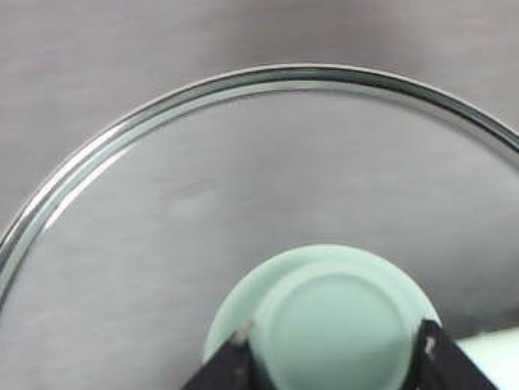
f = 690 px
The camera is 38 cm above the countertop.
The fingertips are 25 cm off the countertop.
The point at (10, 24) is 0 cm above the countertop.
